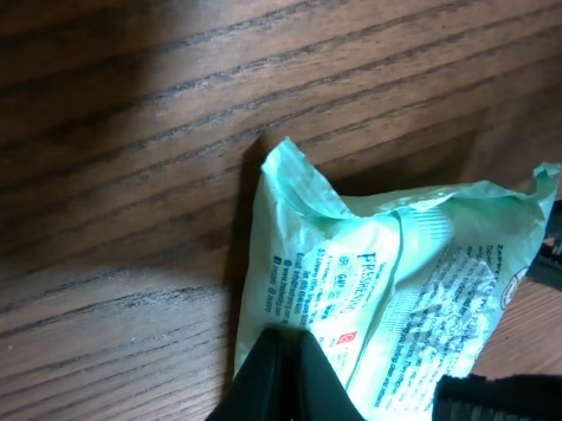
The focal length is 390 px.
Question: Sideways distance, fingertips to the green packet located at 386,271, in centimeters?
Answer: right 2.5

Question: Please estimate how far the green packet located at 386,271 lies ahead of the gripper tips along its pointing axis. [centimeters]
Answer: 0.7

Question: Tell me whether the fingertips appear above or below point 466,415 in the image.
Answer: above

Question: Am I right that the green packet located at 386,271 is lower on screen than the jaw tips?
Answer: no

